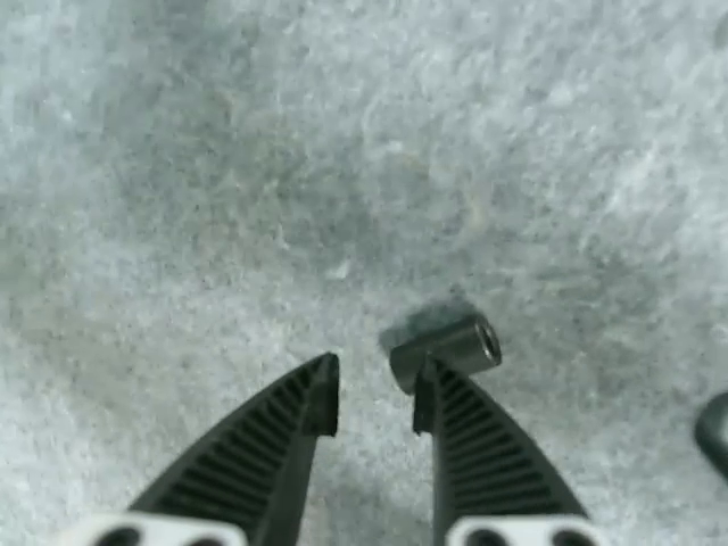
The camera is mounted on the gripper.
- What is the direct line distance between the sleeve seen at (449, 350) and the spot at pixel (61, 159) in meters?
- 0.173 m
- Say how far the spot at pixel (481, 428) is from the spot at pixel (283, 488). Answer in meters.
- 0.039 m
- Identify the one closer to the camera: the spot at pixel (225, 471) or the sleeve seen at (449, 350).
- the spot at pixel (225, 471)
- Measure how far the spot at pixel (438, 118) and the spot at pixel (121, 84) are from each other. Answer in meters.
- 0.121 m
